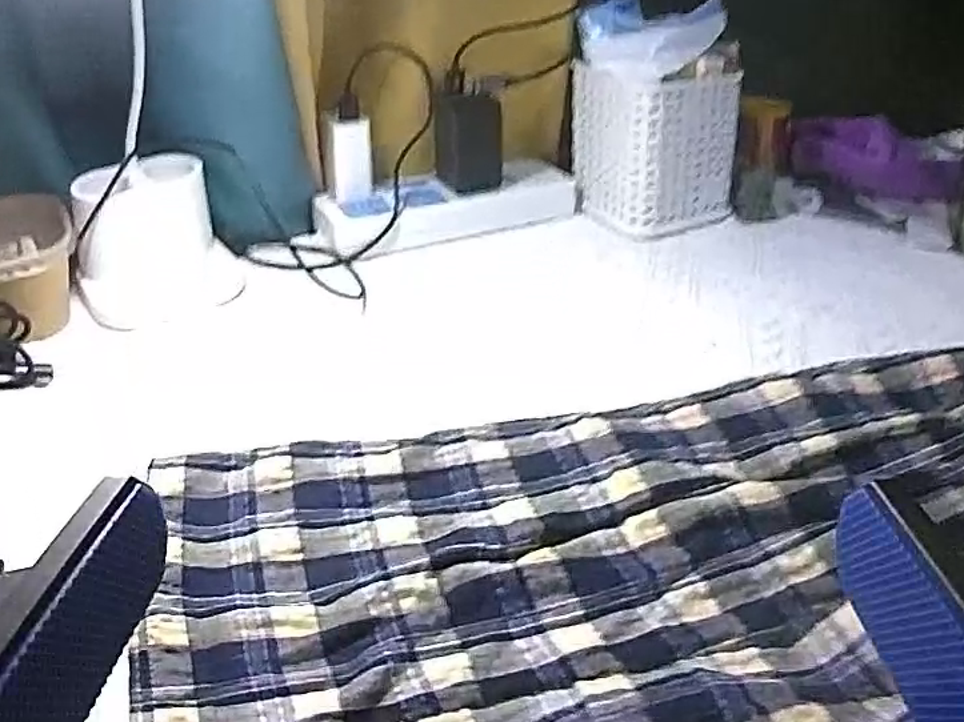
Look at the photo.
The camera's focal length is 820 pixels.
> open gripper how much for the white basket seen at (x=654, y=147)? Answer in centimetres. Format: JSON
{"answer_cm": 12.0}
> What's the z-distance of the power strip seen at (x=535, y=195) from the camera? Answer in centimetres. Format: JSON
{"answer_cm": 60.6}
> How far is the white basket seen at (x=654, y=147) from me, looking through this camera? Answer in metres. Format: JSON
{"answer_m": 0.559}
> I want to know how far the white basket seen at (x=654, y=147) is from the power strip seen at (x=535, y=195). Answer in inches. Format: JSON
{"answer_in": 3.9}
